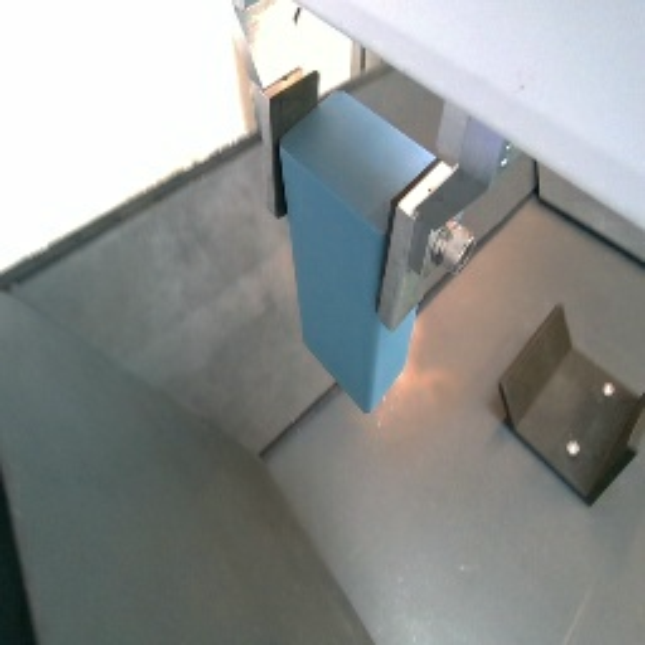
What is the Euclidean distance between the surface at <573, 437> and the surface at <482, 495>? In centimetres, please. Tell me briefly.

10.5 cm

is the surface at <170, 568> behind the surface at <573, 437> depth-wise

no

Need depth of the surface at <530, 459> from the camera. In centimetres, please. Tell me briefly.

37.5 cm.

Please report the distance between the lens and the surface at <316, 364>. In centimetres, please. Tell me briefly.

Depth: 40.8 cm.

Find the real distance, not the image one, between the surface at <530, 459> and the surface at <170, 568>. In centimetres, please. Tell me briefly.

About 32.6 cm, straight-line.

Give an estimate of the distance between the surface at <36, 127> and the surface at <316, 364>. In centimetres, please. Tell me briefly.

It's about 33.0 cm.

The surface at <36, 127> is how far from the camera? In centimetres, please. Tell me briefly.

Looks like 38.8 cm.

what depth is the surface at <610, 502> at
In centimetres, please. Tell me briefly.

It's roughly 35.2 cm from the lens.

